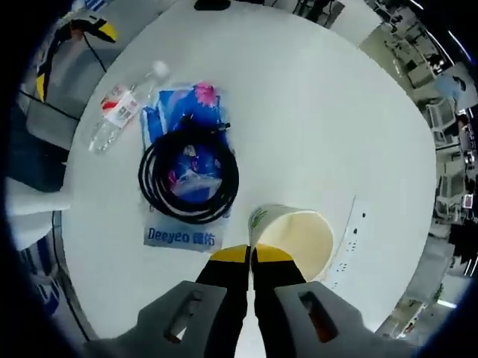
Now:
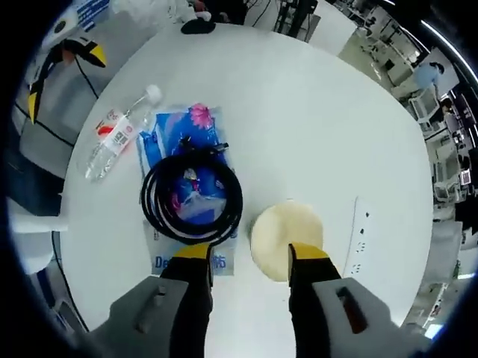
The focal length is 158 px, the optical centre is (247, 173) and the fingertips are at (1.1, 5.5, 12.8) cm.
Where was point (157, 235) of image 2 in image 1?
[152, 207]
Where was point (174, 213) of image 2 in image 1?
[169, 189]
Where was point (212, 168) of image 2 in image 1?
[212, 147]
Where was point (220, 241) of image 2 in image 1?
[212, 219]
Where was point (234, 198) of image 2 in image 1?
[231, 178]
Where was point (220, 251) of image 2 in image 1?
[211, 229]
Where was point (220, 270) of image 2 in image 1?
[208, 247]
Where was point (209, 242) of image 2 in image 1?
[201, 220]
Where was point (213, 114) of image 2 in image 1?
[218, 93]
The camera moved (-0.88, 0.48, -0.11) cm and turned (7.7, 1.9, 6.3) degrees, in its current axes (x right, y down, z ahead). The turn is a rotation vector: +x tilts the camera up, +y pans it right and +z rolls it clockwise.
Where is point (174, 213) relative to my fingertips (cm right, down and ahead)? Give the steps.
Same point in image 1: (169, 189)
Lens distortion: small
Corrected for the turn = (169, 189) rotated by (-7.7, -1.9, -6.3) degrees = (164, 221)
Shift in x = 164 − 174 = -10 px
Pixels from centre = 164 − 247 = -83 px
Depth = (focal length × move right − pixels from centre × move ahead) ÷ shift = (158 × (-0.88) − (-83) × (-0.11)) ÷ (-10) = (-139.04 − 9.13) ÷ (-10) = -148.17 ÷ (-10) = 14.8 cm
Right of the camera ≈ -7.6 cm
Down from the camera ≈ 4.2 cm
Offset = (right, down, depth) − fingertips = (-7.6, 4.2, 14.8) − (1.1, 5.5, 12.8) = (-8.7, -1.3, 2.0) cm
Between the fingers? no
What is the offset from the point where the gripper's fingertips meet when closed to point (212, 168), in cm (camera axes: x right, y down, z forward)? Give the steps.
Same point in image 1: (212, 147)
Lens distortion: small
Corrected for the turn = (212, 147) rotated by (-7.7, -1.9, -6.3) degrees = (205, 173)
Shift in x = 205 − 212 = -7 px, too small to triangulate
Depth ≈ 17.6 cm
Right of the camera = (x − centre x) × depth ÷ focal length = (212 − 247) × 17.6 ÷ 158 = -3.9 cm
Down from the camera = (y − centre y) × depth ÷ focal length = (168 − 173) × 17.6 ÷ 158 = -0.6 cm
Offset = (right, down, depth) − fingertips = (-3.9, -0.6, 17.6) − (1.1, 5.5, 12.8) = (-5.0, -6.1, 4.8) cm
Between the fingers? no
